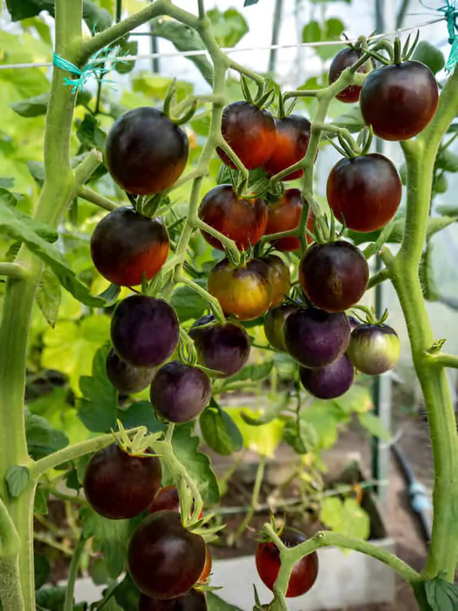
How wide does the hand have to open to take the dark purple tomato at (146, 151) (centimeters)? Looks like 4.3 centimeters.
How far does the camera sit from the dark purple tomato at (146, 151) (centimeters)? The camera is 44.7 centimeters from the dark purple tomato at (146, 151).
